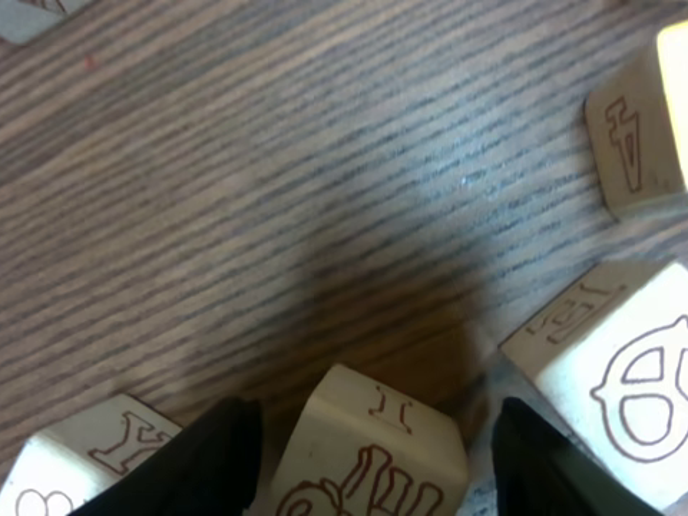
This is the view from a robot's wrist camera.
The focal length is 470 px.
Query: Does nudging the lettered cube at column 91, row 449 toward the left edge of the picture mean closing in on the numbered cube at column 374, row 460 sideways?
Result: No
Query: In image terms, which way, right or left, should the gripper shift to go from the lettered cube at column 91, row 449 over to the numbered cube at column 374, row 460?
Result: Right
